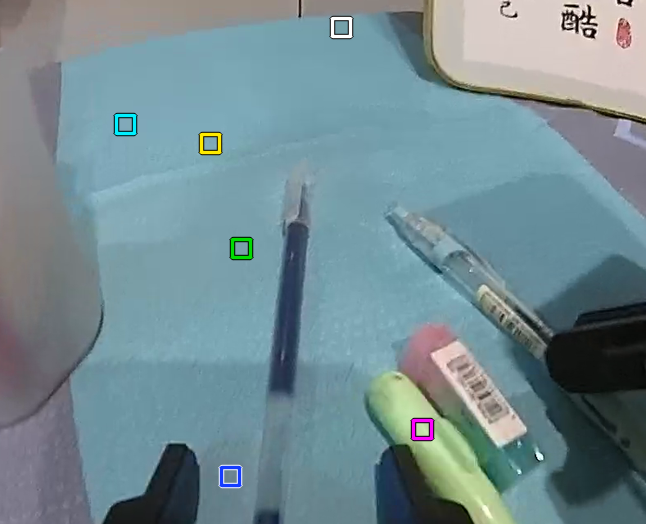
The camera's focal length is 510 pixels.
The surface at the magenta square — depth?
4.6 inches
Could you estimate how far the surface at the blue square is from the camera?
4.7 inches
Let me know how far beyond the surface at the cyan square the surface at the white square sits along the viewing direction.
4.2 inches
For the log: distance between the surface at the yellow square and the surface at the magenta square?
6.5 inches
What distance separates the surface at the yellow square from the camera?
8.9 inches
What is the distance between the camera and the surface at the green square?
7.0 inches
